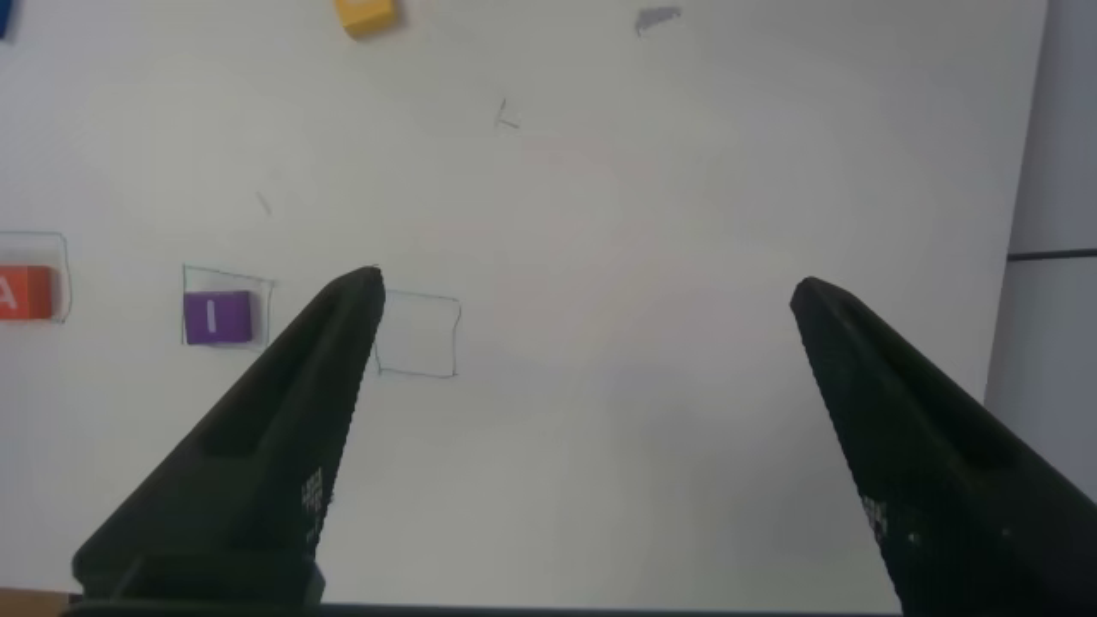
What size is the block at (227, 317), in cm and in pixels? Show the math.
True size ≈ 3.5 cm
Endpoints: (184, 317), (251, 317)
Apparent size = 251 - 184 = 67 px
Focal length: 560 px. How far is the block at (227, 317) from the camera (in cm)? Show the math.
Distance from the camera = focal length * true size / apparent size = 560 * 3.5 / 67 = 29.3 cm
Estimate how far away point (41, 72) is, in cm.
30.7
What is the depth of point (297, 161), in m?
0.319
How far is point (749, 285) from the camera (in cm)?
34.0
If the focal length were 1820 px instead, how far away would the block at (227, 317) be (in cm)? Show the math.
Distance from the camera = focal length * true size / apparent size = 1820 * 3.5 / 67 = 95.1 cm
